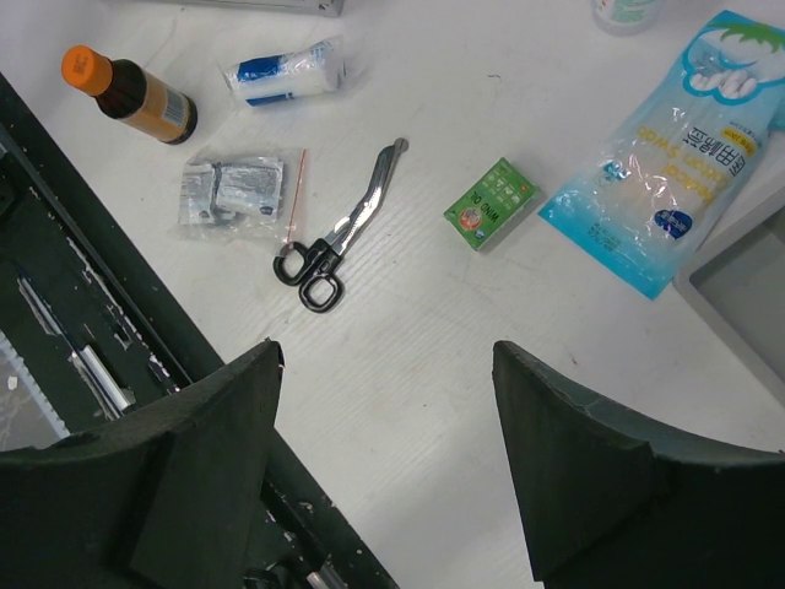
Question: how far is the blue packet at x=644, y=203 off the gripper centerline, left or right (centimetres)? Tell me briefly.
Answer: Around 16.5 cm right.

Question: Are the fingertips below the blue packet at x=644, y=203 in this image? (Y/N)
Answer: Y.

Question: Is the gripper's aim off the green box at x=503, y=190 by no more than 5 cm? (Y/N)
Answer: N

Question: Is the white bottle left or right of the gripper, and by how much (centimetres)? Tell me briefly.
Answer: 15.0 cm right, roughly.

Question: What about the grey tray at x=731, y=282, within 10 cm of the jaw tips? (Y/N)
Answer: N

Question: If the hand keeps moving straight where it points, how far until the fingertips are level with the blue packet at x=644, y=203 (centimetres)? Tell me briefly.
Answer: 15.8 cm more.

